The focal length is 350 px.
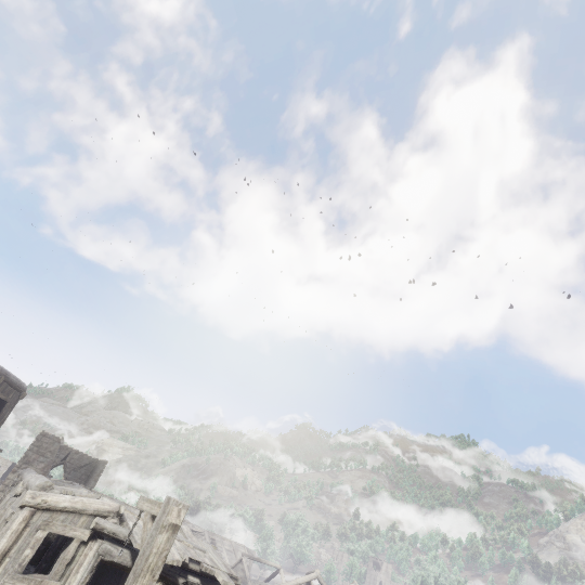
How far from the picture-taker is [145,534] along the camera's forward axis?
4829mm

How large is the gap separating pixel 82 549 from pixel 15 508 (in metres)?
2.29

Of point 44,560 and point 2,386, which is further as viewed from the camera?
point 2,386

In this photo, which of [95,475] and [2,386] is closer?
[2,386]

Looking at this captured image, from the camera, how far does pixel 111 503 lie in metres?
9.76

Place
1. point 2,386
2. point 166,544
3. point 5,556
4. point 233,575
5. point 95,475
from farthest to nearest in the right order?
point 95,475, point 2,386, point 233,575, point 5,556, point 166,544

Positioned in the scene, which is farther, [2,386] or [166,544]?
[2,386]

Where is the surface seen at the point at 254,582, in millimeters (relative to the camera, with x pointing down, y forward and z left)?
(30580, 34435, 4139)

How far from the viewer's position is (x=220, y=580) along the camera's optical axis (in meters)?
9.95

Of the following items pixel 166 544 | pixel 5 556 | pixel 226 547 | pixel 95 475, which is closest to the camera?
pixel 166 544

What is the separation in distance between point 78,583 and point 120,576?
2.89 m

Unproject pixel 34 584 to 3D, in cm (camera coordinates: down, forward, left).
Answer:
(744, 810, 657)

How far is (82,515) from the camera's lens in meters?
9.24

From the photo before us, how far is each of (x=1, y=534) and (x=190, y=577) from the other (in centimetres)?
539

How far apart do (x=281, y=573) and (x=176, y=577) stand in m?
36.7

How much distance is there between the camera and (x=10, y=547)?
811 centimetres

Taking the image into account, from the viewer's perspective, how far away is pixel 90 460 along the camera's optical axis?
3113cm

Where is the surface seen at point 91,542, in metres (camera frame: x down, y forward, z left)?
(7.03, 9.08, 5.65)

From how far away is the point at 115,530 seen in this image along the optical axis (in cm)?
925

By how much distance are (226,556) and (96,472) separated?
91.9 ft

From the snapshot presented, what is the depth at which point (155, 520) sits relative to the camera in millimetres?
4722

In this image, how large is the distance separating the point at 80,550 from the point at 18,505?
208 cm

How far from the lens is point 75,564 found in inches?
346
